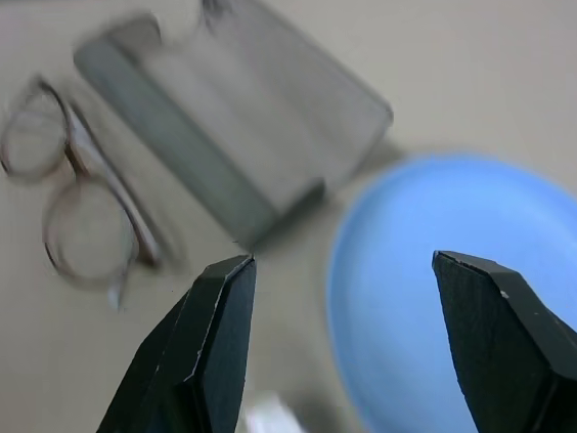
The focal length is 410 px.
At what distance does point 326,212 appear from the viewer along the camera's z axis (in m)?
0.221

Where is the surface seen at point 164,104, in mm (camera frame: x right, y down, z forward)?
(-69, -62, 227)

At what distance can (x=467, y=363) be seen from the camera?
0.269 ft

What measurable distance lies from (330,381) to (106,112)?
0.618 feet

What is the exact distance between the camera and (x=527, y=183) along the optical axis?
0.249m

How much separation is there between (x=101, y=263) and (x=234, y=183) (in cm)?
7.4

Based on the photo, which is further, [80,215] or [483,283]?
[80,215]

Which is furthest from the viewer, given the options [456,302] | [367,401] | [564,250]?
[564,250]

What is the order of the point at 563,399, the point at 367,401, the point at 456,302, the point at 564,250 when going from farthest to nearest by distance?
the point at 564,250 > the point at 367,401 > the point at 456,302 > the point at 563,399

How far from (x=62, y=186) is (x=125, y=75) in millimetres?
74

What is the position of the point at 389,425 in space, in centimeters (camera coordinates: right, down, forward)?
(4.2, 8.7, 16.2)

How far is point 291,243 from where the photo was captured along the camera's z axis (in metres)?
0.208

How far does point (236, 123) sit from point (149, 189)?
0.211 feet

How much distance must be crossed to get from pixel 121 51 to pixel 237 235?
13.8cm

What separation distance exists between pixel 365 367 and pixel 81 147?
183 millimetres

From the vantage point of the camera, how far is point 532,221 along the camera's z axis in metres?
0.244

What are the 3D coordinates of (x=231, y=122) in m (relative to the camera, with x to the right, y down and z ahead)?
(-0.033, -0.055, 0.238)

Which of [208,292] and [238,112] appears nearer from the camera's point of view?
[208,292]

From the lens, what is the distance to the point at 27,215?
193mm

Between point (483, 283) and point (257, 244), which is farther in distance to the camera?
point (257, 244)

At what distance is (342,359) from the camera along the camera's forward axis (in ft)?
0.569

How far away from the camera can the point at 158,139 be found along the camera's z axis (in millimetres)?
210

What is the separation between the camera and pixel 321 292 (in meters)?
0.197
